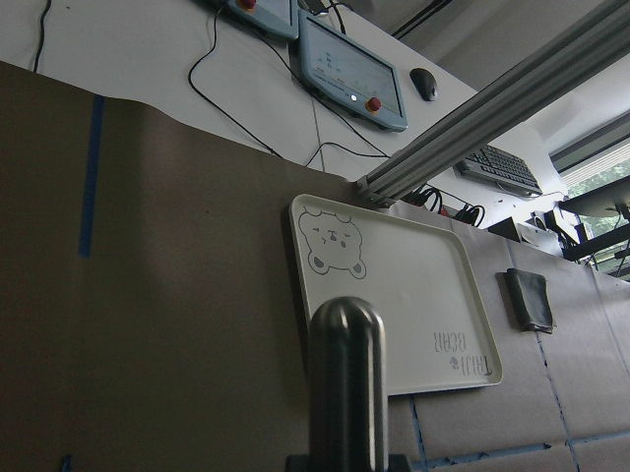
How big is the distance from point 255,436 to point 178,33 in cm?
64.8

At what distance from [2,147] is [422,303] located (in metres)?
0.567

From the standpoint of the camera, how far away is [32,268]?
38.0cm

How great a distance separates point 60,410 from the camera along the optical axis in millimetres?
348

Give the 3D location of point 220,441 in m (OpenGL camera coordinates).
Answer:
(-0.087, -0.184, -0.415)

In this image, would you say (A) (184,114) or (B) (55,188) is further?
(A) (184,114)

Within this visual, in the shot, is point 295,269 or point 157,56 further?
point 157,56

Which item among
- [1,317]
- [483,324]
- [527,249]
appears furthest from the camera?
[527,249]

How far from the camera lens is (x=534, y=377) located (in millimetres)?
825

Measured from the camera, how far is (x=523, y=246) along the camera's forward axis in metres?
1.057

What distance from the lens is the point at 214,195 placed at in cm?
54.1

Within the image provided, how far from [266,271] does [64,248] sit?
0.214 metres

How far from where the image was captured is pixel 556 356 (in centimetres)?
91.6

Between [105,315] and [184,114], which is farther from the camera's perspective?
[184,114]

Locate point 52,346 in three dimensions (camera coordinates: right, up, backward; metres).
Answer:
(-0.209, -0.086, -0.364)

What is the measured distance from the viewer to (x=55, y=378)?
35.5 centimetres

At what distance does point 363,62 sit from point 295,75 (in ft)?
0.866

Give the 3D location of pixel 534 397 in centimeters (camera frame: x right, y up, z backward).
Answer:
(37.9, -27.6, -79.2)

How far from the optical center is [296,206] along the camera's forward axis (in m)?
0.617

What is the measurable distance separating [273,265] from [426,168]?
0.258 m

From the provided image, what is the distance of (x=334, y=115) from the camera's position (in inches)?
37.77

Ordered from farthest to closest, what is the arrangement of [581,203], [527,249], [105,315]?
[581,203] > [527,249] > [105,315]

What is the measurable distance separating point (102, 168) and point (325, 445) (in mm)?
425
